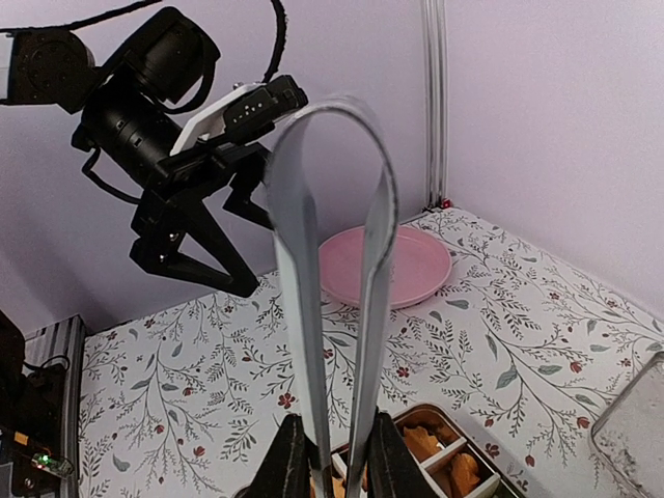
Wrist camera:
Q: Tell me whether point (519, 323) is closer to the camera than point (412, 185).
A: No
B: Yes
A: B
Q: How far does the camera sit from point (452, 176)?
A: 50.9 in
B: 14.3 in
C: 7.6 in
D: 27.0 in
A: D
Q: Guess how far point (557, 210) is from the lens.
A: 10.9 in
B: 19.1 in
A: B
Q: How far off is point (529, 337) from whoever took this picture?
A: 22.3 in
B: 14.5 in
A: B
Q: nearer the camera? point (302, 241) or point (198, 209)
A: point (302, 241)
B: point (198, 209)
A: A
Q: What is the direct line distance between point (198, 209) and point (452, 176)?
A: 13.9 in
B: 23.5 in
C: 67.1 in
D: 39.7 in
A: B
